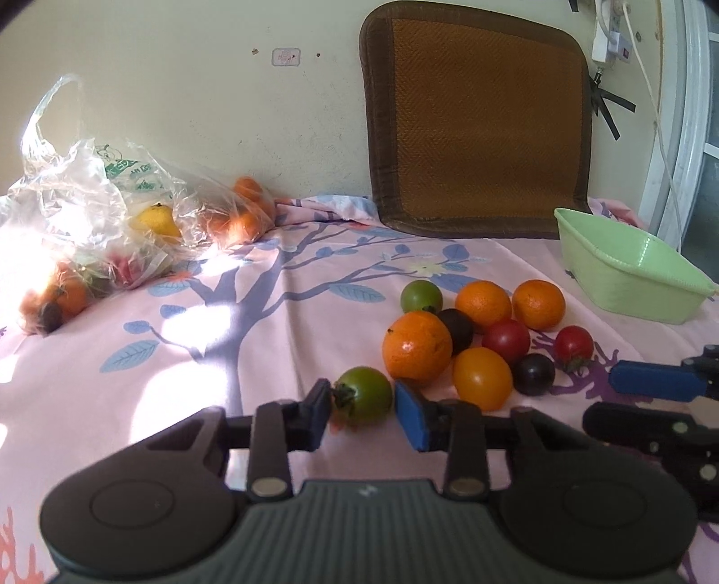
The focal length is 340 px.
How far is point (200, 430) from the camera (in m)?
0.08
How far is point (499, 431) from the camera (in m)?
0.09
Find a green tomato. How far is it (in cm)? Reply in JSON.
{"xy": [364, 395], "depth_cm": 13.8}
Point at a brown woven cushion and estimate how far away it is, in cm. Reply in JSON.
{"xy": [476, 117], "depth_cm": 38.1}
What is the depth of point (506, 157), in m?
0.42
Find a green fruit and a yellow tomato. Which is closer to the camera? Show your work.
Green fruit: at (421, 296), depth ~ 21.1 cm
Yellow tomato: at (482, 378), depth ~ 15.3 cm
Depths: 15.3 < 21.1
Closer: yellow tomato
